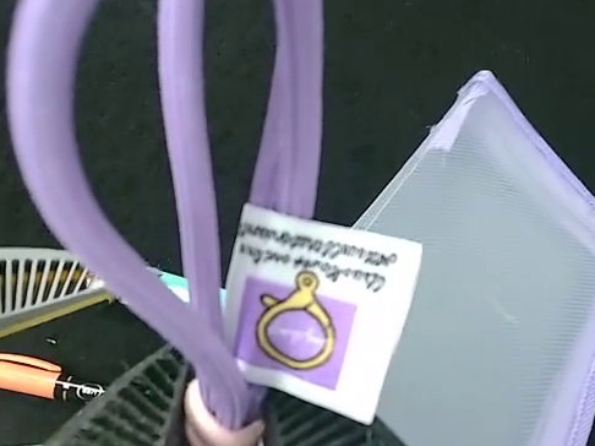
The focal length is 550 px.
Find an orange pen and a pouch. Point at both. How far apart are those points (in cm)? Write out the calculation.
Orange pen: at (15, 373), depth ≈ 25.8 cm
Pouch: at (486, 313), depth ≈ 27.4 cm
Offset in the image plane ≈ 22.6 cm
Depth offset = 27.4 − 25.8 = 1.6 cm
Total distance = √(offset in the image plane² + depth offset²) = √(22.6² + 1.6²) = 22.7 cm
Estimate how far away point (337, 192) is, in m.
0.291
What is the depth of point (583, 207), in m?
0.289
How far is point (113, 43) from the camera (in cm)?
31.5
